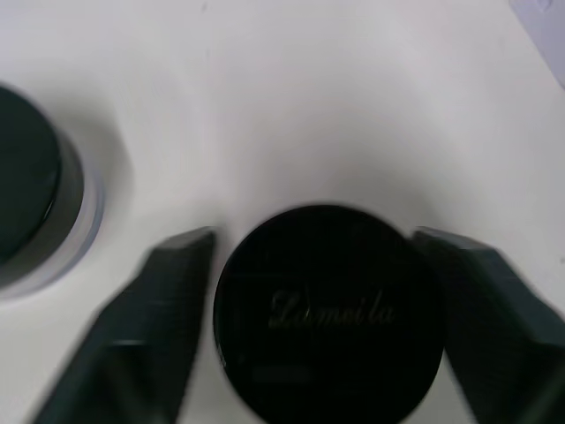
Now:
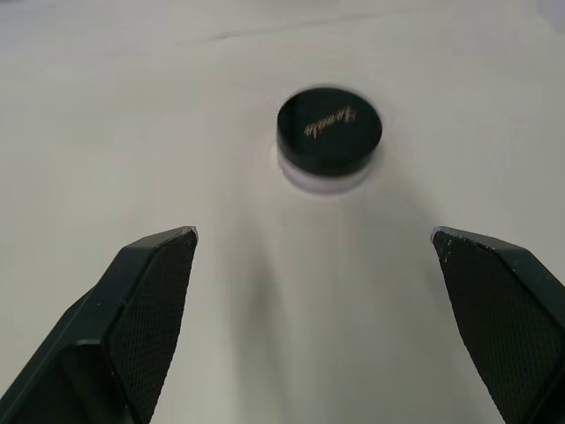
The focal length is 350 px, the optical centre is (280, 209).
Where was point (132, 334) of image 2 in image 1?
on the gripper
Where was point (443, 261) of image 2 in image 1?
on the gripper
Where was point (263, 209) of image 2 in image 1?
out of view
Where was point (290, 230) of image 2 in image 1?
out of view
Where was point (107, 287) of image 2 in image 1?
on the gripper
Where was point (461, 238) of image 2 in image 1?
on the gripper
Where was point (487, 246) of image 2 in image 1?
on the gripper
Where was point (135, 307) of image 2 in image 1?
on the gripper
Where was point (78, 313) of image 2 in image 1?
on the gripper
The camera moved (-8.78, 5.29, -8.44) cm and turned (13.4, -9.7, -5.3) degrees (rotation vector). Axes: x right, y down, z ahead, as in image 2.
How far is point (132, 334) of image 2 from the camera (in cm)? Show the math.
Match in image 1: it moves with the camera, so can't triangulate
Estimated depth ≈ 6.1 cm
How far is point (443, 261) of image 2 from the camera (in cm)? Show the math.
Match in image 1: it moves with the camera, so can't triangulate
Estimated depth ≈ 9.5 cm
